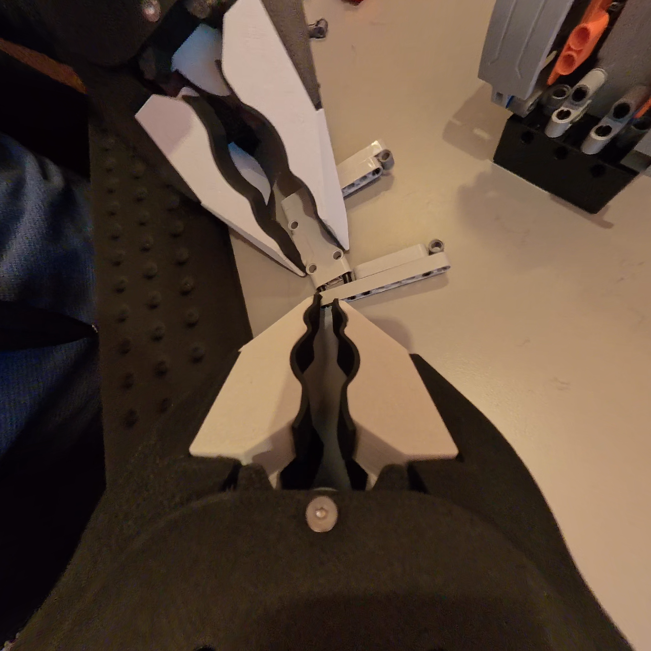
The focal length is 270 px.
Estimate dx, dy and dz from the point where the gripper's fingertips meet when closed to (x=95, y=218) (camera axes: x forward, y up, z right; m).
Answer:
(0.051, 0.065, -0.172)

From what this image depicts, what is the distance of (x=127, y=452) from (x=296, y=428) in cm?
13.7

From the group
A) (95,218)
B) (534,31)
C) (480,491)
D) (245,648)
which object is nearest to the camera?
(245,648)

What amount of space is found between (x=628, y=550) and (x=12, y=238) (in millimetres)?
356

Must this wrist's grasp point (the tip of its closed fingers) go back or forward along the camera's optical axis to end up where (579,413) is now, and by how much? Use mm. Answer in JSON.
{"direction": "back", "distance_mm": 38}

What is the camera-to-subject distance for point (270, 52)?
0.104m

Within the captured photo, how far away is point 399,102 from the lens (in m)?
0.175

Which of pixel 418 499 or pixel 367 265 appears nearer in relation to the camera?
pixel 418 499

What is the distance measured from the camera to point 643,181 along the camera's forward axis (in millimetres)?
127

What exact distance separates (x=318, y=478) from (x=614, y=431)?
0.128 metres

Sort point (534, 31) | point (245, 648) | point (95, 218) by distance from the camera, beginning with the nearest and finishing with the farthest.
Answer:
point (245, 648), point (534, 31), point (95, 218)

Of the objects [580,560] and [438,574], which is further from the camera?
[580,560]

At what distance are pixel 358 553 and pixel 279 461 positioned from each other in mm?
32

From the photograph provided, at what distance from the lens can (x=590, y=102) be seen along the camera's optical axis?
111mm

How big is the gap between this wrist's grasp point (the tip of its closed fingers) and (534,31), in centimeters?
12.6

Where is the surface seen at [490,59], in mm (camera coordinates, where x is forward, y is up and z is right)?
(110, 107, 66)

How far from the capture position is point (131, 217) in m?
0.192

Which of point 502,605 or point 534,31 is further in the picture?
point 534,31

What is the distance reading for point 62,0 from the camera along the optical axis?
0.097 m

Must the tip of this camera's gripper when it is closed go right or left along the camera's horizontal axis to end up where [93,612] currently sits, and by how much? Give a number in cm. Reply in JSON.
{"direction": "left", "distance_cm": 3.3}

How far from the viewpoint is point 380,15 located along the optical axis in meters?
0.196

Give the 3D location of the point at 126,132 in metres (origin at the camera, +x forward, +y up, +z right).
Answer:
(0.122, 0.086, -0.089)

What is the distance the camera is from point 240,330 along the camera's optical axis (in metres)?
0.160

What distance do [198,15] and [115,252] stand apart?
14.8cm

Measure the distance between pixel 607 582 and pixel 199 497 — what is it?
15.0 cm

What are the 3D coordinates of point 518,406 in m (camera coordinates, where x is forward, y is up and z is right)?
(0.121, -0.036, 0.086)

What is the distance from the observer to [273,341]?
0.325 ft
